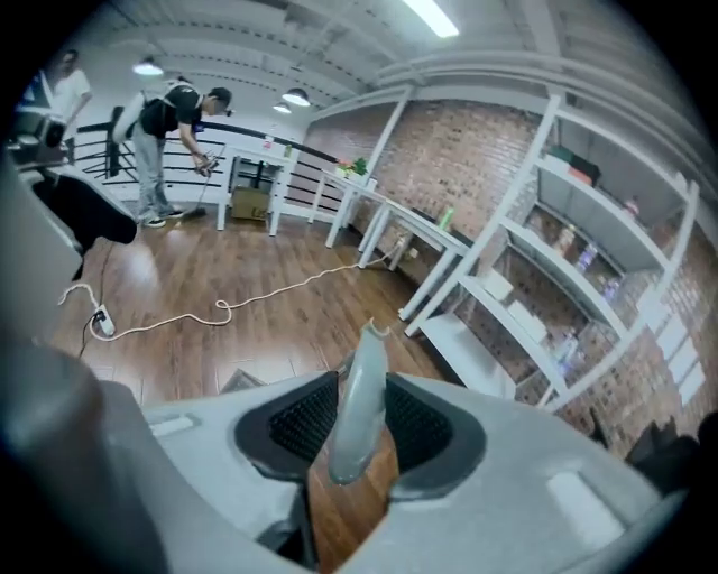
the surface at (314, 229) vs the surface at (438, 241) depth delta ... 1.01 meters
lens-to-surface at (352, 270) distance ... 1.71 meters
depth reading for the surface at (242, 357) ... 0.64 meters
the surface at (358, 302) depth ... 1.34 meters
